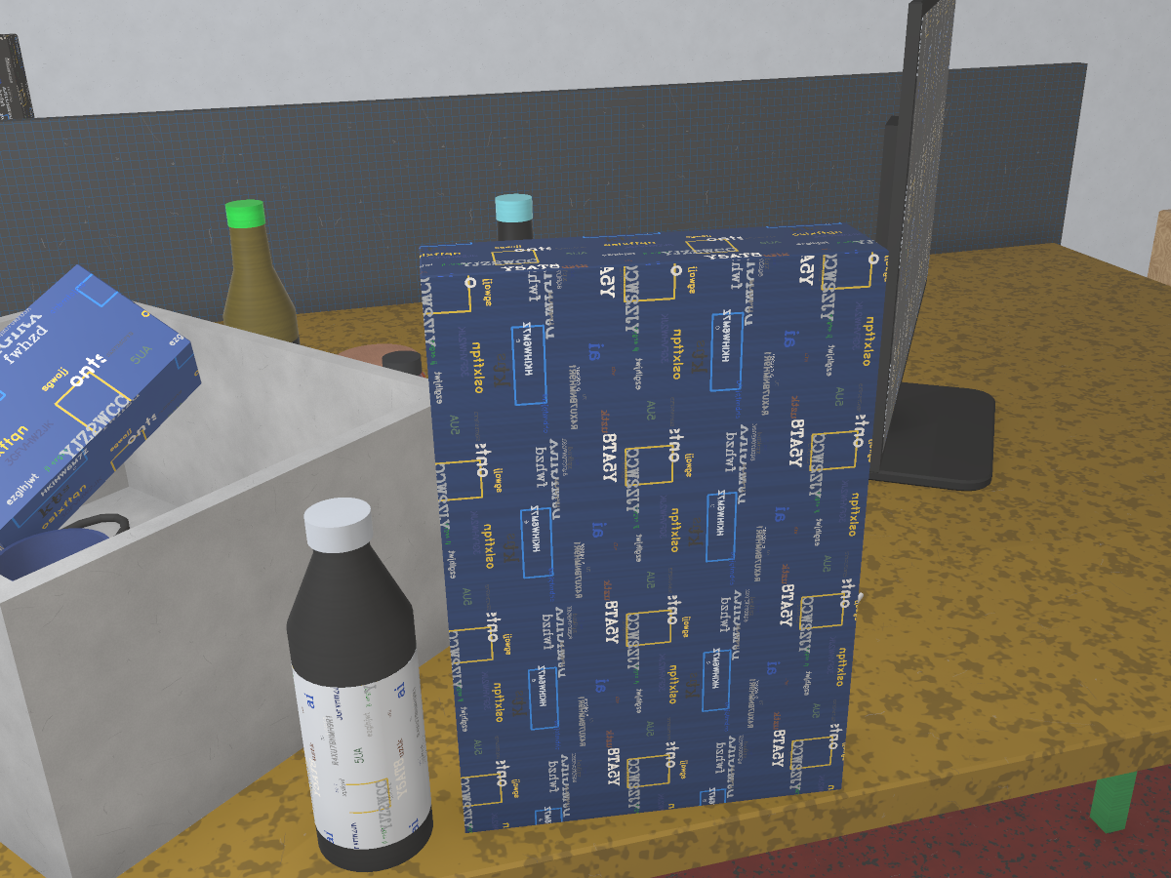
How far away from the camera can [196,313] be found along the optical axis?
1397 millimetres

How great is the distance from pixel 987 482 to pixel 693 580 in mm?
483

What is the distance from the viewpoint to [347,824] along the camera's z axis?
0.557 meters

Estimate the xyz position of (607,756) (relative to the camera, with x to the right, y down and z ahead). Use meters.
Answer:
(0.011, 0.163, 0.584)

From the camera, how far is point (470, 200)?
1430mm

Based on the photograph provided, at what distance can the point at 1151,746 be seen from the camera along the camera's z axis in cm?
66.1

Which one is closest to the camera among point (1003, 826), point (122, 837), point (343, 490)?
point (122, 837)

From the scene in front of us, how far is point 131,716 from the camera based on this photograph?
0.554 metres

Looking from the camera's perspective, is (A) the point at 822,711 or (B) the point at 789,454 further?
(A) the point at 822,711

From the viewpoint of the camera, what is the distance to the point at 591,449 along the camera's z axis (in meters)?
0.514

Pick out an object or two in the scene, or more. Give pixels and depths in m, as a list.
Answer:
- box [651,511]: 0.531 m

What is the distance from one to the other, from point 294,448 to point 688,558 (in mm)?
375

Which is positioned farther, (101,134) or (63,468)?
(101,134)

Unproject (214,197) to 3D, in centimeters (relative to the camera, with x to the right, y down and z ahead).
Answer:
(-44.0, -28.6, 135.0)

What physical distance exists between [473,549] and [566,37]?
10.756 ft

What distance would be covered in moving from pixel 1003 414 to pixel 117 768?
844 mm

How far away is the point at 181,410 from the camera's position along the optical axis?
883 mm

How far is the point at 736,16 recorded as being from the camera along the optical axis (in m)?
3.646
